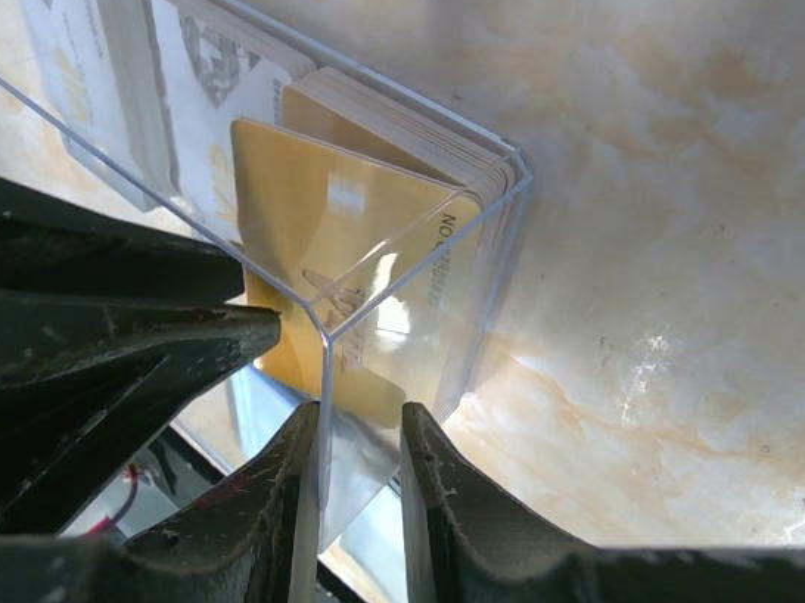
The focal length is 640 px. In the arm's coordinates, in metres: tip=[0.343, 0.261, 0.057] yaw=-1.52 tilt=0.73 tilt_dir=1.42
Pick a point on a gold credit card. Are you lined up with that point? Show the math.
Gold credit card: at (330, 202)
Going straight down, the gripper lands at: (404, 378)
Gap right in the picture ≈ -0.020 m
Gap up in the picture ≈ 0.043 m
Picture right, in the arm's axes = (cos(yaw), sin(yaw)) = (cos(-1.52), sin(-1.52)) = (0.051, -0.999)
Picture up, in the arm's axes = (-sin(yaw), cos(yaw)) = (0.999, 0.051)
Move = gap right * picture right + gap up * picture up = -0.020 * (0.051, -0.999) + 0.043 * (0.999, 0.051) = (0.042, 0.022) m
Target = tip + move = (0.343, 0.261) + (0.042, 0.022) = (0.385, 0.283) m
Length of the move = sqrt(0.042^2 + 0.022^2) = 0.047 m
Lined up (within 0.02 m)? 0.047 >= 0.02, so no
